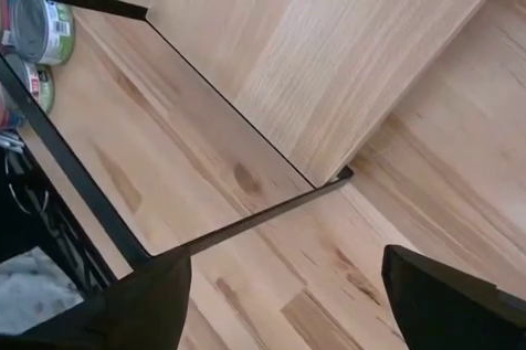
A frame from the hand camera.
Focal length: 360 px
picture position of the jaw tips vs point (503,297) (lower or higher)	higher
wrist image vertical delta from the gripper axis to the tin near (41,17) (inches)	4.2 up
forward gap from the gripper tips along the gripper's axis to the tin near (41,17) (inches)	13.5
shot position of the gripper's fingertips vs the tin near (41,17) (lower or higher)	lower
